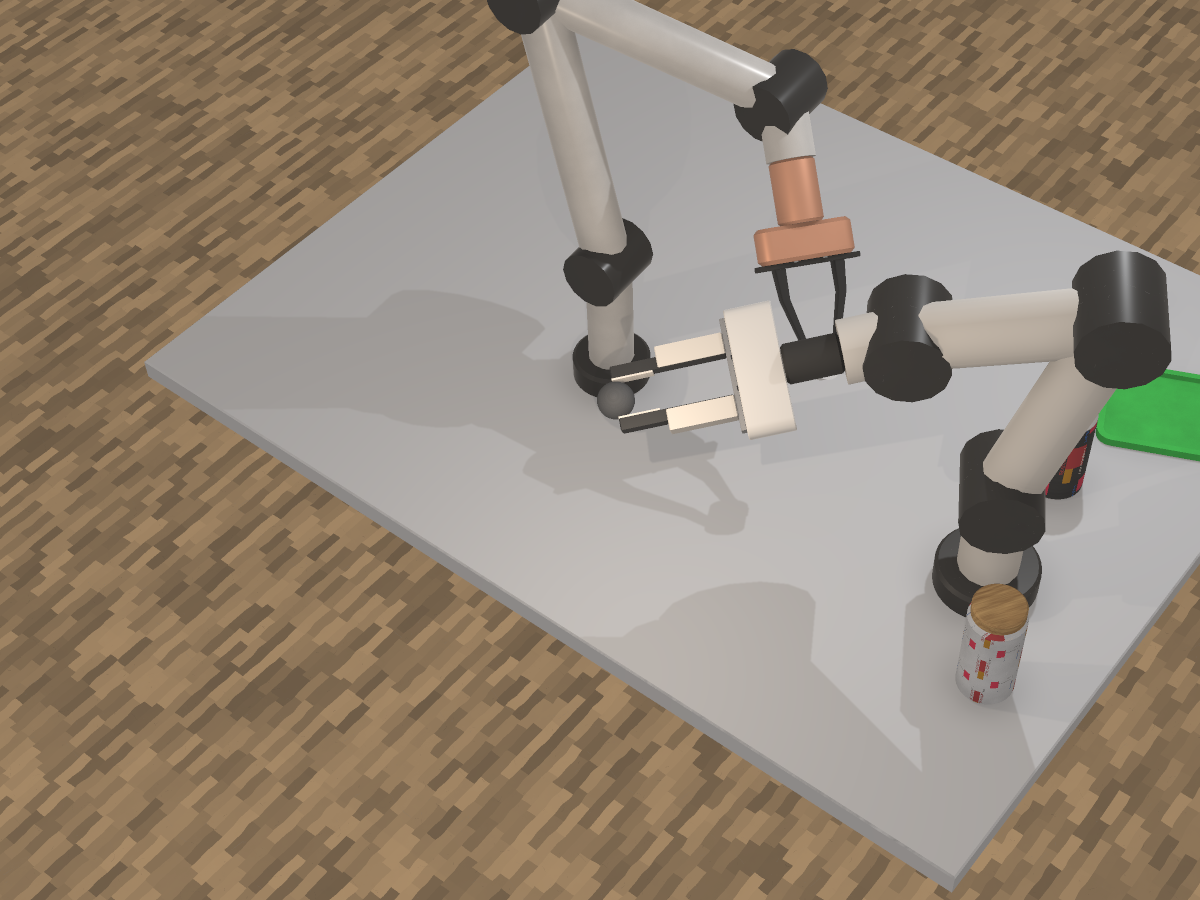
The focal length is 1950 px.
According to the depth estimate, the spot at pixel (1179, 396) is 2.3 meters from the camera.
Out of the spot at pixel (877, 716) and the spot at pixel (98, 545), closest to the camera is the spot at pixel (877, 716).
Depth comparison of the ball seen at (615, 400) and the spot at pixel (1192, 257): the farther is the spot at pixel (1192, 257).
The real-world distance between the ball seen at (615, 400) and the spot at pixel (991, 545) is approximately 0.4 meters.
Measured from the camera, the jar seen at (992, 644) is 2.0 meters away.
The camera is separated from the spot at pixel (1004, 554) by 2.1 meters.
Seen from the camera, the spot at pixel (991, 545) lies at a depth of 2.1 meters.
